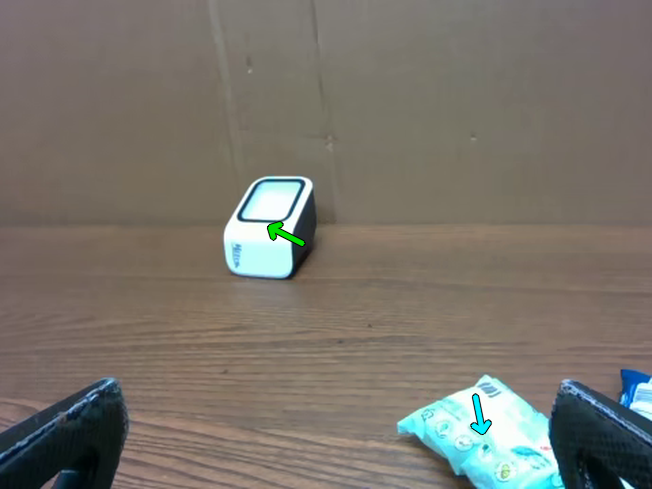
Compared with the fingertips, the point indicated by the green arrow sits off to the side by 3.1 in left.
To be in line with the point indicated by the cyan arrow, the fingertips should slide 3.4 in right.
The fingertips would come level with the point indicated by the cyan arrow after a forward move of 4.7 in.
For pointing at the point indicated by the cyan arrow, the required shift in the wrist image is down.
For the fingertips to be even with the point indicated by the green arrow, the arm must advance 15.8 in.
